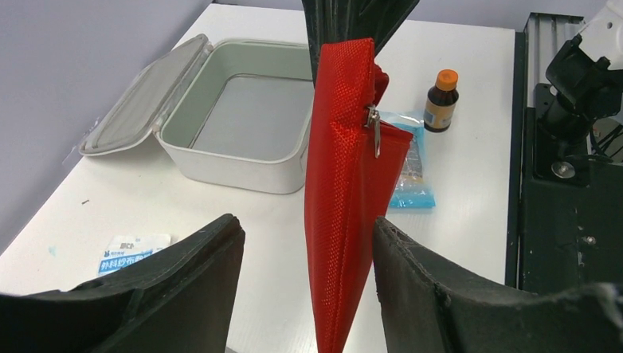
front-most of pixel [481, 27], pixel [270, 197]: Pixel [270, 197].
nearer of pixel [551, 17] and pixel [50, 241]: Pixel [50, 241].
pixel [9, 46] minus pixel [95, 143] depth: -8.6 cm.
